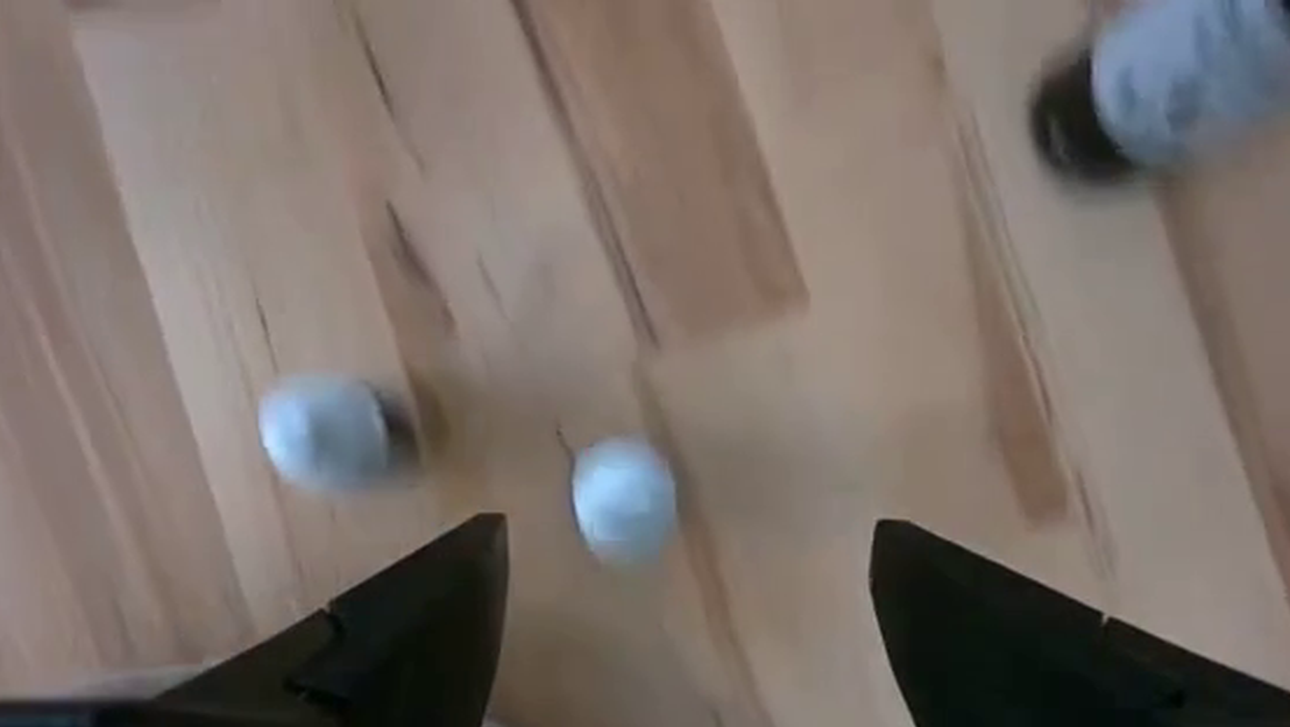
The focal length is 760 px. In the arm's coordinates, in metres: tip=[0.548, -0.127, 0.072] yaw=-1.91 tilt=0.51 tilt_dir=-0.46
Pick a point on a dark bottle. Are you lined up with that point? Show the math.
Dark bottle: at (1198, 66)
Where the gripper would land: (668, 553)
Error right in the image ≈ 0.089 m
Error up in the image ≈ 0.085 m
Image right, in the arm's axes = (cos(yaw), sin(yaw)) = (cos(-1.91), sin(-1.91)) = (-0.333, -0.943)
Image up, in the arm's axes = (-sin(yaw), cos(yaw)) = (0.943, -0.333)
Move = error right · image right + error up · image up = 0.089 · (-0.333, -0.943) + 0.085 · (0.943, -0.333) = (0.051, -0.112) m
New position = tip + move = (0.548, -0.127) + (0.051, -0.112) = (0.599, -0.239) m
Length of the move = √(0.051² + (-0.112)²) = 0.123 m
Lined up (within 0.02 m)? 0.123 ≥ 0.02, so no
